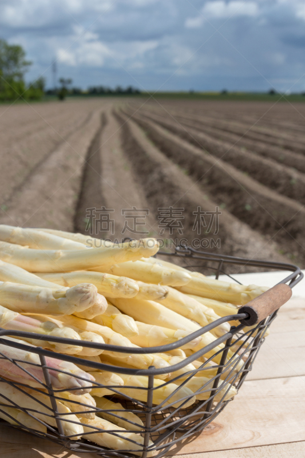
**Question:** How far should the jaws open to grab the wooden handle grip, in cm?
**Answer:** 2.2 centimeters.

**Question:** What's the range from the camera to the wooden handle grip, in cm?
**Answer:** 53.1 centimeters.

